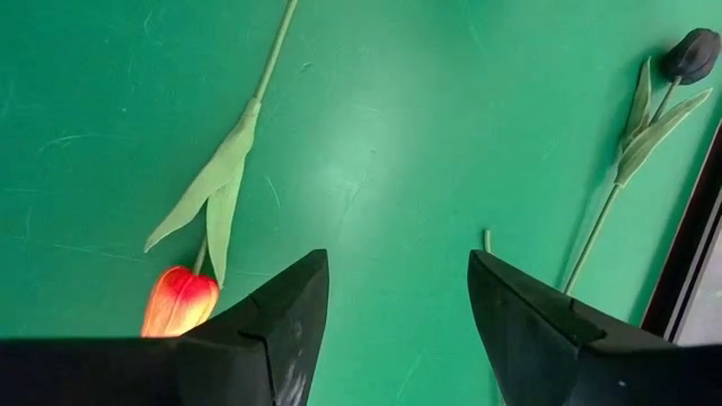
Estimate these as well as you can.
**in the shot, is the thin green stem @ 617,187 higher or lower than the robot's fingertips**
higher

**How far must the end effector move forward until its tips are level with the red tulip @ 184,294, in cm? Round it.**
7 centimeters

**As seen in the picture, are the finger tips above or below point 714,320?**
above

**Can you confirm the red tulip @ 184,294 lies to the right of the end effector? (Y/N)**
N

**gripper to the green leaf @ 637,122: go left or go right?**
right

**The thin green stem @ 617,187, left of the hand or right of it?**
right

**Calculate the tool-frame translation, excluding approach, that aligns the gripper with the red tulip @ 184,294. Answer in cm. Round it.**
left: 11 centimeters, then down: 6 centimeters

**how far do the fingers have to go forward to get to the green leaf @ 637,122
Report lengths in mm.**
218 millimeters

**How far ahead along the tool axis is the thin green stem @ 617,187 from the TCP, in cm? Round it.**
19 centimeters

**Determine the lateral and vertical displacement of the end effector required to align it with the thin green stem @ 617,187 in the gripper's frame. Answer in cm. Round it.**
right: 20 centimeters, then down: 4 centimeters

